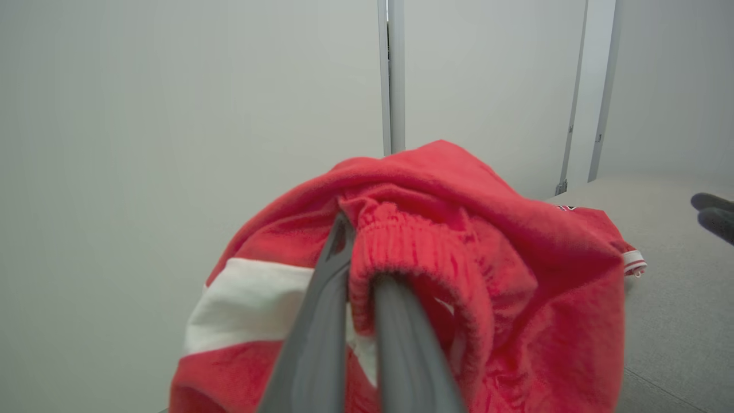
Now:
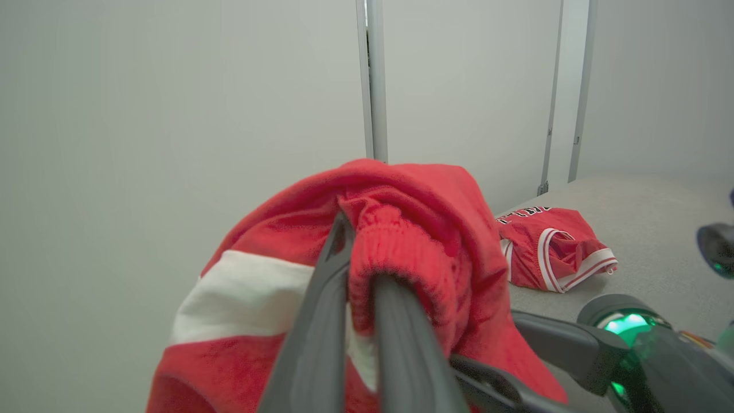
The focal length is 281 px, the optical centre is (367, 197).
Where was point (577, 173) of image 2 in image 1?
[597, 172]
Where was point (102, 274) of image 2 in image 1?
[127, 265]
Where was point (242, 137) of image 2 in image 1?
[263, 132]
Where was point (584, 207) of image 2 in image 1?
[606, 207]
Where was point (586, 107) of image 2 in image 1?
[610, 104]
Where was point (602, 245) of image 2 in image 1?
[630, 247]
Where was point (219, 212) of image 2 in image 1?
[240, 206]
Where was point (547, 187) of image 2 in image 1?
[566, 186]
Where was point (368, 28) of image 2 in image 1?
[389, 22]
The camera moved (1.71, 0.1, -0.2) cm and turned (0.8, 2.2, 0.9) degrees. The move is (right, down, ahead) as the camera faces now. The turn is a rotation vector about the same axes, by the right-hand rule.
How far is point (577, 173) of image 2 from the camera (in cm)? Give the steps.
Same point in image 1: (597, 172)
Lens distortion: small
Corrected for the turn = (597, 172) rotated by (-0.8, -2.2, -0.9) degrees = (579, 173)
Disparity in x = 579 - 577 = 2 px, too small to triangulate
Depth by eye ≈ 125.8 cm
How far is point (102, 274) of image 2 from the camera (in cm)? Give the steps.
Same point in image 1: (127, 265)
Lens distortion: too large to triangulate
Depth by eye ≈ 47.3 cm
